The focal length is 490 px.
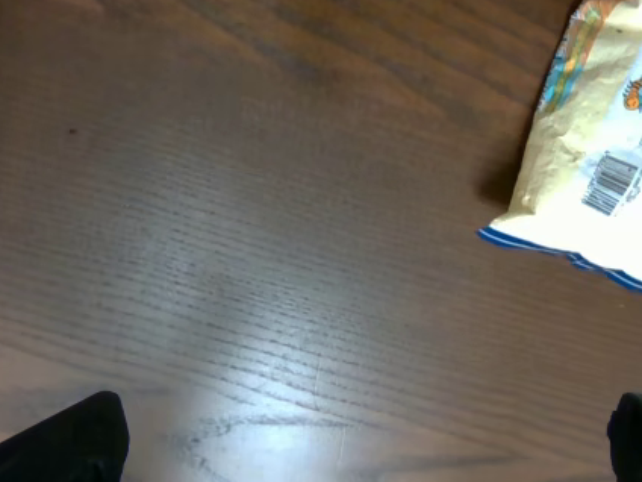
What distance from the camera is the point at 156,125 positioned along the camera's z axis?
0.786ft

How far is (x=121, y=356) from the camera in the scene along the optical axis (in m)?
0.275

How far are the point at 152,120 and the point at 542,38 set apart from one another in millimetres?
190

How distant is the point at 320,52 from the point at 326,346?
153mm

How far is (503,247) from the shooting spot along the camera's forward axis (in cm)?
25.9

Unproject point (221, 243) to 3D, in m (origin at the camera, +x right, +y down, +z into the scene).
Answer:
(-0.050, 0.001, 0.257)

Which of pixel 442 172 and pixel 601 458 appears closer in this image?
pixel 442 172

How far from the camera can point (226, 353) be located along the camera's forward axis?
0.903 ft

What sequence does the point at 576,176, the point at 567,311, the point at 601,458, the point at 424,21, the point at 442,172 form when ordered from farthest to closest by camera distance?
the point at 601,458 → the point at 567,311 → the point at 442,172 → the point at 424,21 → the point at 576,176

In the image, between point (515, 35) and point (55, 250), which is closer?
point (515, 35)

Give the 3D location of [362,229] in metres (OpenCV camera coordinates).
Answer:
(0.022, -0.006, 0.255)

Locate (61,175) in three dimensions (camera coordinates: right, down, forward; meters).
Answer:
(-0.123, -0.031, 0.246)

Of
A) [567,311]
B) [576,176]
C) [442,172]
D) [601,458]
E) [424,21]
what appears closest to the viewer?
[576,176]

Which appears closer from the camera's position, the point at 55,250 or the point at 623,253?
the point at 623,253

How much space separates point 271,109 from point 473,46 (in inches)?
3.96

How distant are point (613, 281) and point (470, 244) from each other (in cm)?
7.8

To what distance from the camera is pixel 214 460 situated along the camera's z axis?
0.970ft

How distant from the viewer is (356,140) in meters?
0.242

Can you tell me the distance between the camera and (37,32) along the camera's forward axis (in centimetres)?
22.8

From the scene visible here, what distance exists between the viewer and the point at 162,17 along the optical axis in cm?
22.6

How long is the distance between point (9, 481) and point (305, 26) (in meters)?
0.208

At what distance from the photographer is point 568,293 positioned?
0.267 metres

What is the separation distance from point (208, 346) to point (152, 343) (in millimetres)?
30
